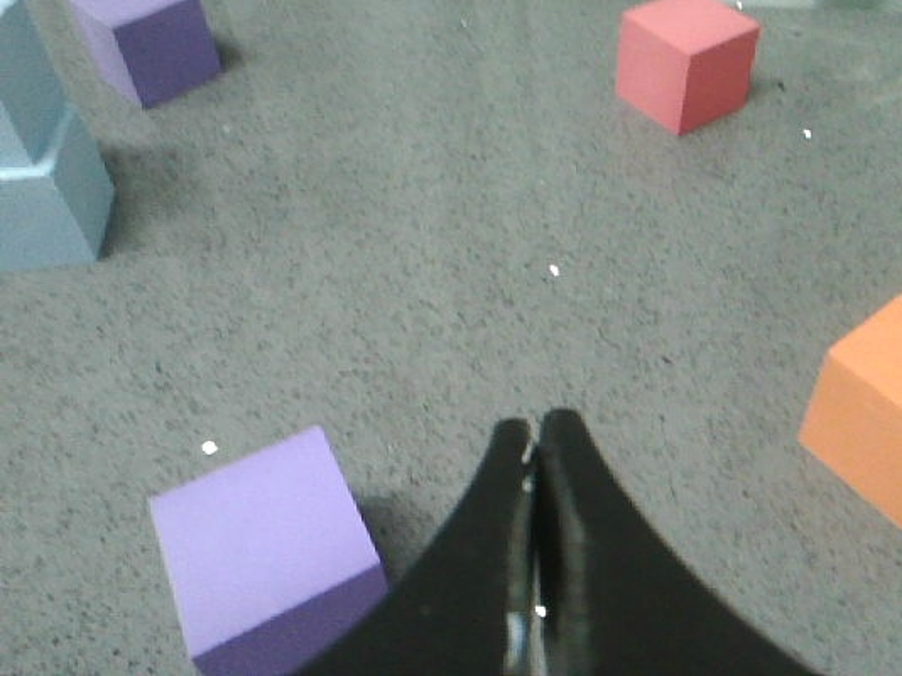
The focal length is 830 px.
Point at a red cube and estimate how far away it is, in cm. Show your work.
Pixel: (684, 43)
Endpoints: (618, 50), (748, 72)
Apparent span = sqrt((748 - 618)^2 + (72 - 50)^2) = 132 px
Real span ≈ 8.3 cm
Depth = focal length * real span / apparent span = 830 * 8.3 / 132 = 52.2 cm
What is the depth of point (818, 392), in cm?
34.3
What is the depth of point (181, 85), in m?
0.558
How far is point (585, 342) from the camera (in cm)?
40.9
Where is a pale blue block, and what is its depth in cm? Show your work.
Pixel: (58, 198)
Endpoints: (57, 125), (57, 264)
Apparent span = 264 - 125 = 139 px
Real span ≈ 7.2 cm
Depth = focal length * real span / apparent span = 830 * 7.2 / 139 = 43.0 cm
